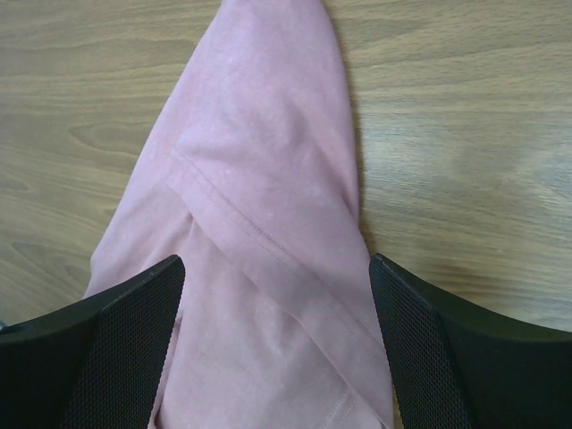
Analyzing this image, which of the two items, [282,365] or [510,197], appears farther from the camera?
[282,365]

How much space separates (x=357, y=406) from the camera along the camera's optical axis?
0.192 meters

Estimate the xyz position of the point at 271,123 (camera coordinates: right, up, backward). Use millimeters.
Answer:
(-9, 51, -192)

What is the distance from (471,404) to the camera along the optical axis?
6.9 centimetres

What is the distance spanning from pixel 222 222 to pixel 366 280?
0.291ft

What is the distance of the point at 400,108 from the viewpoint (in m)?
0.178

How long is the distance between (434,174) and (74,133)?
1.072 ft

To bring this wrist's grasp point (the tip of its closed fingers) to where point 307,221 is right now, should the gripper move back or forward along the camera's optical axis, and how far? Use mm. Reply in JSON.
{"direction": "forward", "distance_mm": 37}

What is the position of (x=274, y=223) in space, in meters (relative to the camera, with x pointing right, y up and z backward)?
(-0.007, -0.004, -0.192)

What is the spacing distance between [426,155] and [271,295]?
0.365 ft

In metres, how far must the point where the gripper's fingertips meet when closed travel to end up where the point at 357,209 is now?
0.062

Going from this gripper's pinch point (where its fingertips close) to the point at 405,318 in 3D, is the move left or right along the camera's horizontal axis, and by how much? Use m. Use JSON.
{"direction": "right", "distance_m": 0.042}

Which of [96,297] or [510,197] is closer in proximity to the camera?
[96,297]

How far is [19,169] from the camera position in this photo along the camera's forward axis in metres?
0.395

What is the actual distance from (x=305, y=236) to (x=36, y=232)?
1.134 ft

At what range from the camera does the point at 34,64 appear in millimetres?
368

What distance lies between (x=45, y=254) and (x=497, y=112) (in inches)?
16.73

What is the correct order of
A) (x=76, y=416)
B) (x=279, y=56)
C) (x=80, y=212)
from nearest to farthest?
(x=76, y=416) < (x=279, y=56) < (x=80, y=212)

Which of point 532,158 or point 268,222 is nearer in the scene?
point 532,158

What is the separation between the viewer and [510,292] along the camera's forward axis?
15.7 cm

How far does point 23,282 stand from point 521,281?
1.576ft

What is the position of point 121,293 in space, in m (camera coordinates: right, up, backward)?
(-0.049, -0.023, -0.102)

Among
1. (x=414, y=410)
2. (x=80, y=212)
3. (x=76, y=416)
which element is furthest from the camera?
(x=80, y=212)

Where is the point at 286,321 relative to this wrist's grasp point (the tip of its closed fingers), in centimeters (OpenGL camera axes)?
(0.5, -4.0, -5.0)

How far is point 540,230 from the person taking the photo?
150 millimetres

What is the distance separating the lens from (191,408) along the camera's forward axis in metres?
0.211

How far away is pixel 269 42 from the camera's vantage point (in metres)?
0.188
